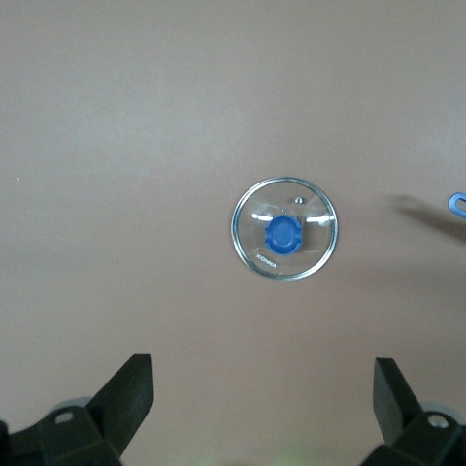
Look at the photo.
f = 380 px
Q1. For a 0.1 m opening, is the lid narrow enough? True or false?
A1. False.

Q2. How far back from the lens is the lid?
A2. Approx. 0.567 m.

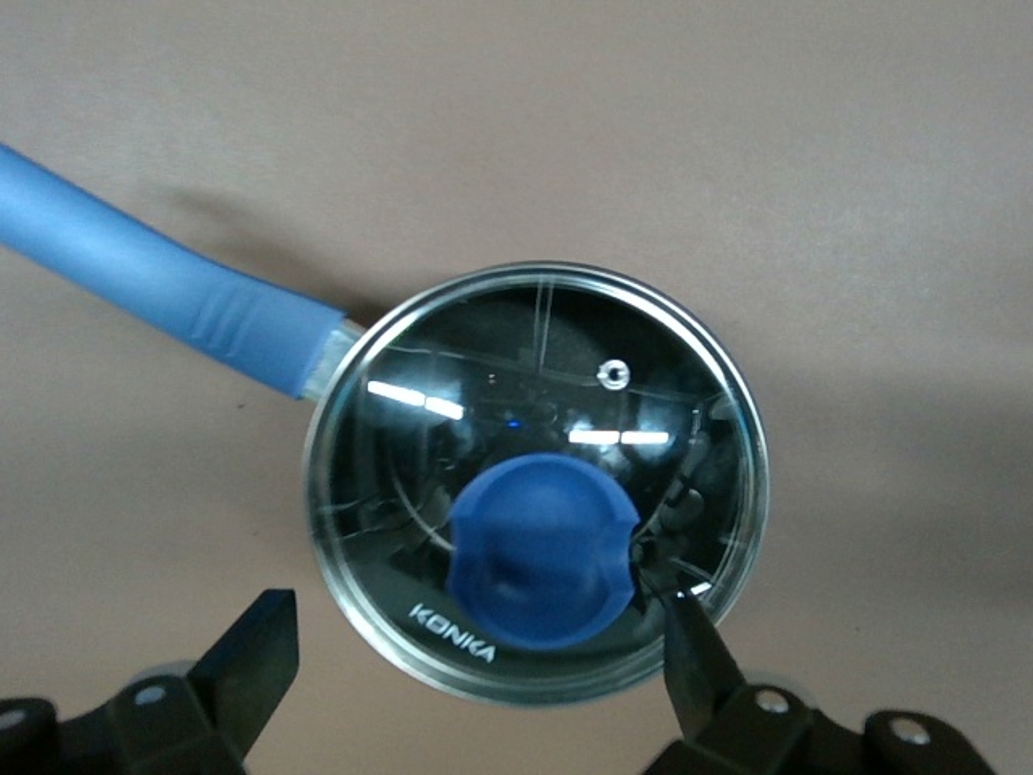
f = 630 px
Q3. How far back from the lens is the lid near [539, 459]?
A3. Approx. 0.183 m.

